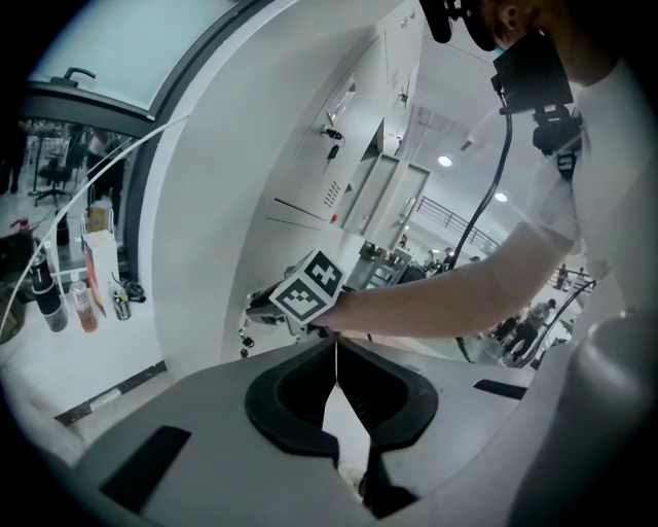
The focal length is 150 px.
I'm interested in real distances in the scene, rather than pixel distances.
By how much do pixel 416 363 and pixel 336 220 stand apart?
2.410 ft

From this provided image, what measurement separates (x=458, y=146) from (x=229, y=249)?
611.8 centimetres

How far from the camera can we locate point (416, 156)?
4.86m

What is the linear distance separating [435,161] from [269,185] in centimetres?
681.5

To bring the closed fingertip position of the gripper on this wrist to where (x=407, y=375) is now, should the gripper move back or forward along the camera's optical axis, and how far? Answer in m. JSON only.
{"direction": "back", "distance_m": 0.051}

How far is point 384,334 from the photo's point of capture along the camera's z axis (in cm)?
20.7

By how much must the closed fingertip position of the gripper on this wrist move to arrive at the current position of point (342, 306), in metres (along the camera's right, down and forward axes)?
(0.006, 0.006, 0.100)

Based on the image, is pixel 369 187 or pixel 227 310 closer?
pixel 227 310

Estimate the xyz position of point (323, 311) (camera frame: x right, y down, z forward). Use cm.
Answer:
(-1.2, 6.1, 19.4)

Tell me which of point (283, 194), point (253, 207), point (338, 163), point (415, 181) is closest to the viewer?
point (253, 207)

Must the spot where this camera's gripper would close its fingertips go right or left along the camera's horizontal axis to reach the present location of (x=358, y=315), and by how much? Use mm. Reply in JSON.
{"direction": "right", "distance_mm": 27}

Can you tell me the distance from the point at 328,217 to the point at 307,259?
0.999 ft

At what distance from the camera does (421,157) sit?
15.647 ft

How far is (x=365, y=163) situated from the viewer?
0.68 meters

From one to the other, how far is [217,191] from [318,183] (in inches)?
8.29

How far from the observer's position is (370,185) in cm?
67.9

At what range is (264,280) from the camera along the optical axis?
1.031ft

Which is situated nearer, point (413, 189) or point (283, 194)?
point (283, 194)

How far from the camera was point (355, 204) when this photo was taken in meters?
0.71

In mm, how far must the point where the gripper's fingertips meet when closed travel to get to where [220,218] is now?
186

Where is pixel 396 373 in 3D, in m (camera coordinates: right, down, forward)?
(0.030, 0.051, 0.061)

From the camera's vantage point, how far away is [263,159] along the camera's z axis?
0.550ft

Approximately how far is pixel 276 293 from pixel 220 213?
0.12 m

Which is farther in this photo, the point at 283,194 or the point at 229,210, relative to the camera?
the point at 283,194

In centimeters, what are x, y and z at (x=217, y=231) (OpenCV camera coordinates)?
(-14.1, -4.0, 16.4)

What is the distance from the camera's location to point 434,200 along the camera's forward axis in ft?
17.51

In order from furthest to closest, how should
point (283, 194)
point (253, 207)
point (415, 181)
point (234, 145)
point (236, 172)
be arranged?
point (415, 181)
point (283, 194)
point (253, 207)
point (236, 172)
point (234, 145)
